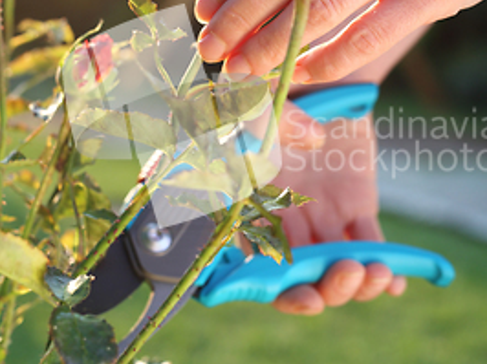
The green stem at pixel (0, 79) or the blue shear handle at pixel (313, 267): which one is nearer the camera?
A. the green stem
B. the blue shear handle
A
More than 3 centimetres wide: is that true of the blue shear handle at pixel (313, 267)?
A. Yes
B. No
B
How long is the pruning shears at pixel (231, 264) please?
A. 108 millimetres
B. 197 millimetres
B
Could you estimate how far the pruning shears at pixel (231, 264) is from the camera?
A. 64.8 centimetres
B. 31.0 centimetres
A
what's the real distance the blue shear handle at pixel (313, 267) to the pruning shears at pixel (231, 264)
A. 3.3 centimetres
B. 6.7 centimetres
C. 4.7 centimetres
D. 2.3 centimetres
B
